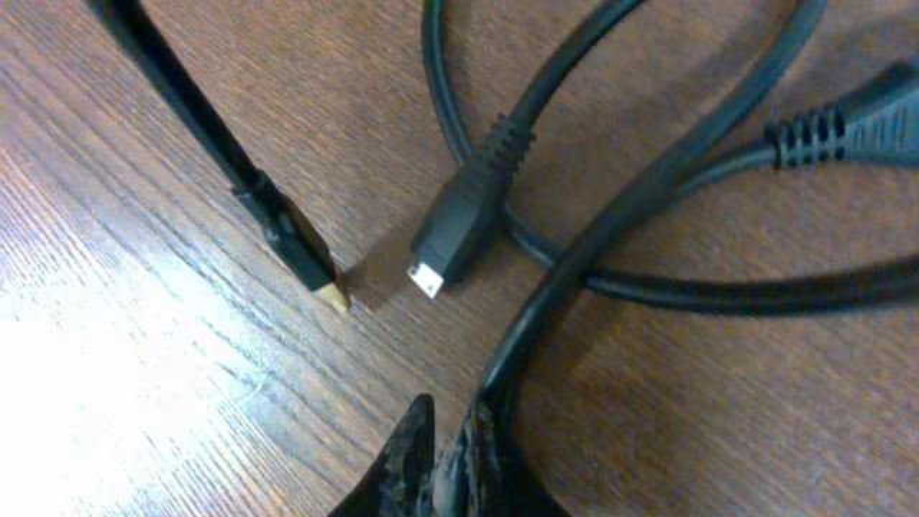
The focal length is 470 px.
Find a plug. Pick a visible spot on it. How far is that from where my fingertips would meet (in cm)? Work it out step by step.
Where the fingertips would meet: pixel (454, 427), depth: about 9.5 cm
Plug: pixel (461, 223), depth: about 10.6 cm
Ahead = object depth - fingertip depth = 10.6 - 9.5 = 1.1 cm
Right of the fingertips: about 0.2 cm
Down from the fingertips: about -4.2 cm
Total distance = sqrt(ahead^2 + right^2 + down^2) = sqrt(1.1^2 + 0.2^2 + (-4.2)^2) = 4.3 cm
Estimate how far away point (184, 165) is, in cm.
14.6
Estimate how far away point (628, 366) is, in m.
0.10
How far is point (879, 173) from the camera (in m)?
0.10
